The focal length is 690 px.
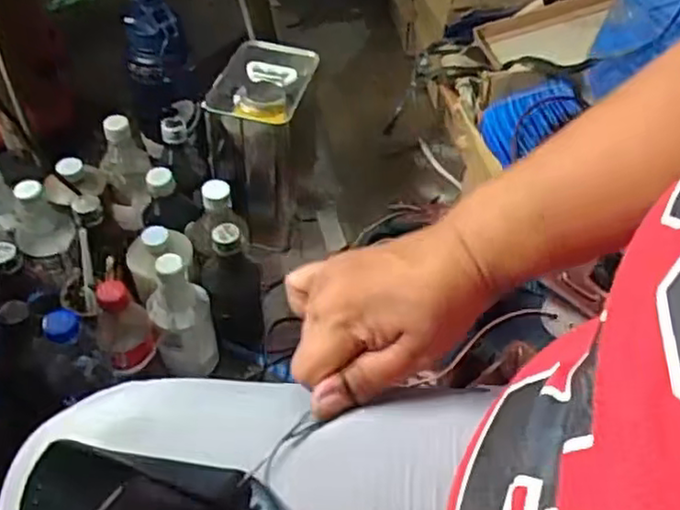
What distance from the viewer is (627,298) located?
17.4cm

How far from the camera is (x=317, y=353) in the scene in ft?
1.113

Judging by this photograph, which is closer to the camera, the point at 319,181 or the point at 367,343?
the point at 367,343

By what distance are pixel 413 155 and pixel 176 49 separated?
41.4 cm

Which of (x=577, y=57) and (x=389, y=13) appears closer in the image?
(x=577, y=57)

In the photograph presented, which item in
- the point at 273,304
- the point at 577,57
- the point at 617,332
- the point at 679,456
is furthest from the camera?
the point at 577,57

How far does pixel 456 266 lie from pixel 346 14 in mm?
1141

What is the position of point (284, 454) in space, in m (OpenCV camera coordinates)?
(-0.025, 0.092, 0.318)

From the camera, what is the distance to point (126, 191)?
2.967 ft

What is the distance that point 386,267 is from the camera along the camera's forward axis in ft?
1.153

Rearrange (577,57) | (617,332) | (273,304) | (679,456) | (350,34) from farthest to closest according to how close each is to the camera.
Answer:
(350,34) > (577,57) > (273,304) > (617,332) > (679,456)

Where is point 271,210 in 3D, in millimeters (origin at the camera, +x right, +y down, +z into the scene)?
(-98, -64, 990)

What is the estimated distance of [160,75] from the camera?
0.874m

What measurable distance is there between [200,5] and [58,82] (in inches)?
11.70

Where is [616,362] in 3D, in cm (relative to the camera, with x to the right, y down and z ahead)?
(6.6, 2.6, 16.2)

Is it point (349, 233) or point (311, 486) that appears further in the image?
point (349, 233)

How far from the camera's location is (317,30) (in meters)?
1.246

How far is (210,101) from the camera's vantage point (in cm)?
84.4

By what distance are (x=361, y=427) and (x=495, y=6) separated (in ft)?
2.884

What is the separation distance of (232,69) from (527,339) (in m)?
0.508

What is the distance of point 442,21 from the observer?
3.451 feet

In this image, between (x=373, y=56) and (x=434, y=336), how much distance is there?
100.4 centimetres

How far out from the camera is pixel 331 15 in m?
1.407
